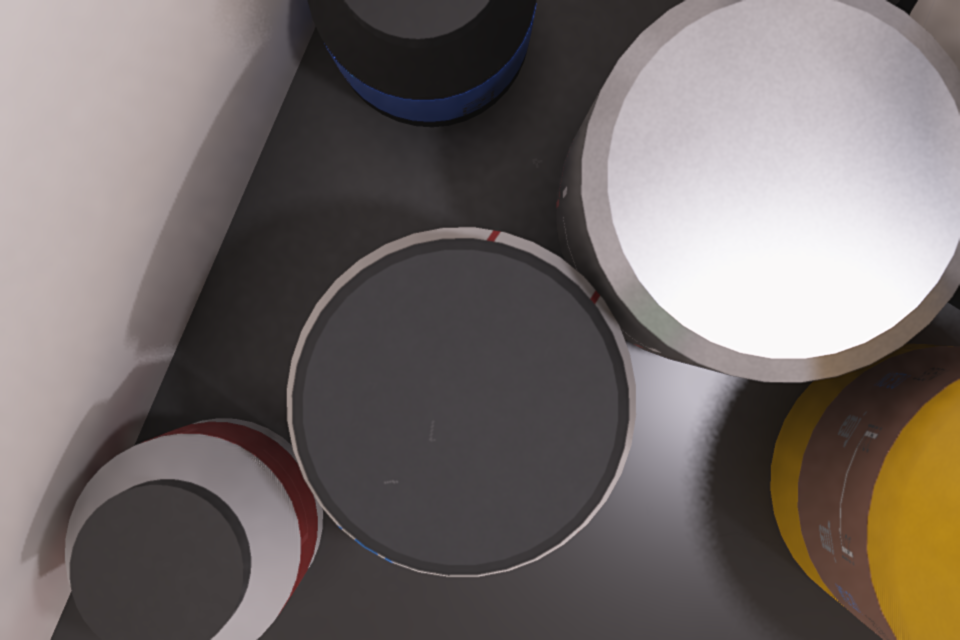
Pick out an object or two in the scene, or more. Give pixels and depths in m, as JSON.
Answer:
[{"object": "can", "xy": [770, 186], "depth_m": 0.337}]

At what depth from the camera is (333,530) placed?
460 mm

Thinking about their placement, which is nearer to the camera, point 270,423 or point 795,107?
point 795,107

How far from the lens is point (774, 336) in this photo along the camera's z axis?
1.107ft

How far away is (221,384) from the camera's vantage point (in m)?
0.460

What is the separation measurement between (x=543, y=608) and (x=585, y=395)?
12.2 cm

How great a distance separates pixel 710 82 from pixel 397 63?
0.224 feet

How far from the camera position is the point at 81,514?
388 millimetres

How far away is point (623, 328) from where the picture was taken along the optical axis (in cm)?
40.8

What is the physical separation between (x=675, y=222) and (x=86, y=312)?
95mm

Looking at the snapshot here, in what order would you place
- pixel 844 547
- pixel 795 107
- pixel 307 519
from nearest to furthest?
pixel 795 107 → pixel 844 547 → pixel 307 519

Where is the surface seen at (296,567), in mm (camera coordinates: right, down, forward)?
(-34, 46, 397)

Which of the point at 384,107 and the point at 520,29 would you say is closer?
the point at 520,29

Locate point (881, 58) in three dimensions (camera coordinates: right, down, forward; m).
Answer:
(0.064, -0.042, 0.337)

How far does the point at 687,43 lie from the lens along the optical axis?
1.107 ft

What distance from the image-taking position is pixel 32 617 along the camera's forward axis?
0.420 meters

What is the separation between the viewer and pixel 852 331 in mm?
338

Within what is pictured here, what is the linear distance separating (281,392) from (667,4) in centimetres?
11.9
